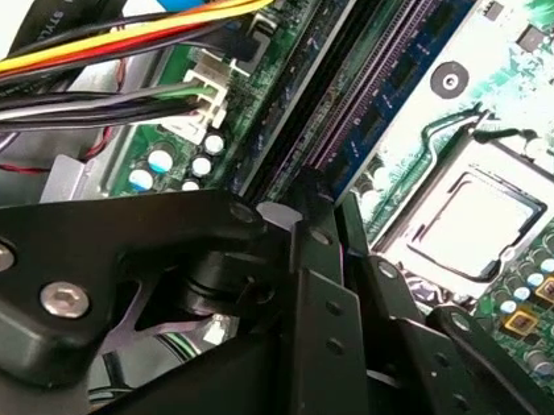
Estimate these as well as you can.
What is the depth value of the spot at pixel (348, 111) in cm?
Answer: 16.5 centimetres
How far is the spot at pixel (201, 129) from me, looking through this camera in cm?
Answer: 15.0 centimetres
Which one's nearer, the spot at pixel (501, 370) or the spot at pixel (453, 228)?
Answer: The spot at pixel (501, 370)
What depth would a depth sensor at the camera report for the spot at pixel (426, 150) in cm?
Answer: 17.5 centimetres
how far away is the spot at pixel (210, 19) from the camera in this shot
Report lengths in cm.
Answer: 11.8 centimetres
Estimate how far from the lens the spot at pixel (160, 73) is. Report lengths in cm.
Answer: 16.6 centimetres
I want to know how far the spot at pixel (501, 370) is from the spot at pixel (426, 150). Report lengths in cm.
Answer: 8.6 centimetres
